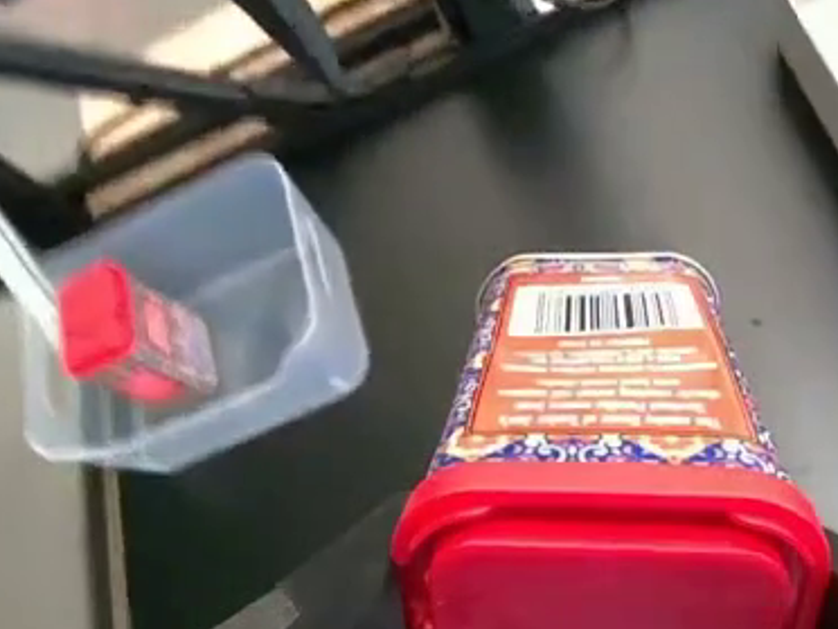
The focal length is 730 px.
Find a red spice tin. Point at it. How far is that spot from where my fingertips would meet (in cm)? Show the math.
Where the fingertips would meet: pixel (592, 530), depth: about 10.9 cm
Red spice tin: pixel (604, 512), depth: about 7.5 cm
Forward = object depth - fingertip depth = 7.5 - 10.9 = -3.4 cm
Right of the fingertips: about -0.2 cm
Down from the fingertips: about -0.7 cm
Straight-line distance = sqrt(forward^2 + right^2 + down^2) = sqrt((-3.4)^2 + (-0.2)^2 + (-0.7)^2) = 3.5 cm
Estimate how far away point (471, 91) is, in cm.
53.5
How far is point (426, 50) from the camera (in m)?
0.53
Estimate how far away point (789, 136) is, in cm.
44.9
